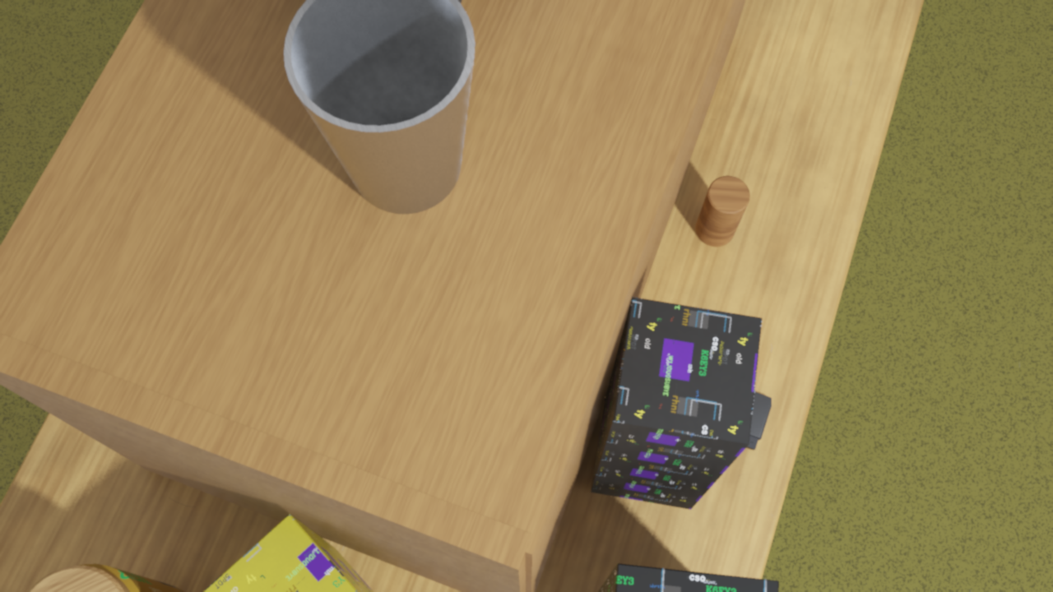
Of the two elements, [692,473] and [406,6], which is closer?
[406,6]

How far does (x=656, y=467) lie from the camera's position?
0.669m

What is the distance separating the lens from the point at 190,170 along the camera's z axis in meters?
0.547

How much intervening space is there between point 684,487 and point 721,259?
8.41 inches

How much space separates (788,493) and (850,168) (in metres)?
0.963

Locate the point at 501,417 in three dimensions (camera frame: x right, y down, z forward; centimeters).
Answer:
(-1.2, 5.7, 50.2)

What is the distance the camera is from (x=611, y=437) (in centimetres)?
61.6

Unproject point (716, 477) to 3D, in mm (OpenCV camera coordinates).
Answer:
(118, 112, 665)

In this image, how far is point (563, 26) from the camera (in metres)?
0.577

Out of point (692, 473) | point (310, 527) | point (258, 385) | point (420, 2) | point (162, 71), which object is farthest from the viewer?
point (310, 527)

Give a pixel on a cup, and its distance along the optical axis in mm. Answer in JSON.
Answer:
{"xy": [387, 86], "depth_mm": 529}

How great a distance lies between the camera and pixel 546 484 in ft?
1.613

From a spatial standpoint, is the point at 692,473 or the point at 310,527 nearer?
the point at 692,473

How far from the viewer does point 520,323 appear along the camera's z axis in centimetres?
51.8

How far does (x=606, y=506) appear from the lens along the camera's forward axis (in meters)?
0.782

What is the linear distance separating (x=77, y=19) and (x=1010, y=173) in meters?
1.748

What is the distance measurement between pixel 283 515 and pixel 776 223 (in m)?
0.440

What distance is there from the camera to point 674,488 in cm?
72.0
